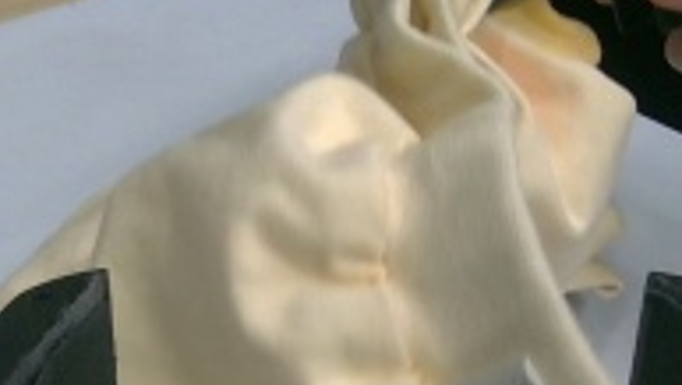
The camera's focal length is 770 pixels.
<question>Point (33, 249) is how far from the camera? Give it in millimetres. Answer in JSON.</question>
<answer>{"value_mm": 260}</answer>
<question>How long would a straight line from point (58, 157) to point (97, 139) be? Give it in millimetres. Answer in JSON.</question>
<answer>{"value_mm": 21}</answer>
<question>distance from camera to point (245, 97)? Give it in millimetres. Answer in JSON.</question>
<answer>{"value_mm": 380}</answer>
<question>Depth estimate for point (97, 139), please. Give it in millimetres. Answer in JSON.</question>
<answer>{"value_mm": 321}</answer>
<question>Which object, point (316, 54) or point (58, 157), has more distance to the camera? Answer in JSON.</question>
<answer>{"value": "point (316, 54)"}</answer>
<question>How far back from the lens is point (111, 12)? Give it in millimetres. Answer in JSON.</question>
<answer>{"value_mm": 414}</answer>
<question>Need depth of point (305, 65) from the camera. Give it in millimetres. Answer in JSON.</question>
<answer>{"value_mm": 423}</answer>
